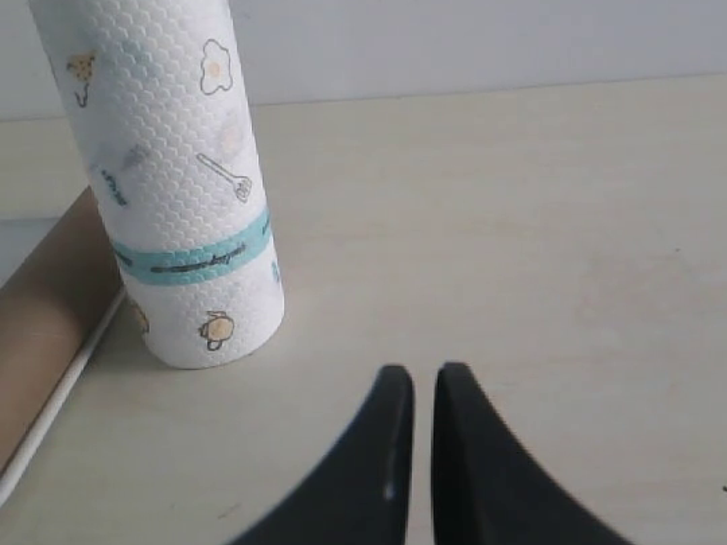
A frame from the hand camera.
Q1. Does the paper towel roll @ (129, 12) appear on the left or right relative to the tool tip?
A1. Left

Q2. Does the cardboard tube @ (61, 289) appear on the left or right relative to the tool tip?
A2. Left

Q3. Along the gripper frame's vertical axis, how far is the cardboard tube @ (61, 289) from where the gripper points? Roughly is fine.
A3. Down 9 cm

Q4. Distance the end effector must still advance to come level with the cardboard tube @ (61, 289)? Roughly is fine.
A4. 24 cm

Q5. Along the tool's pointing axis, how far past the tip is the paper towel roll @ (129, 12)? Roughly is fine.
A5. 18 cm

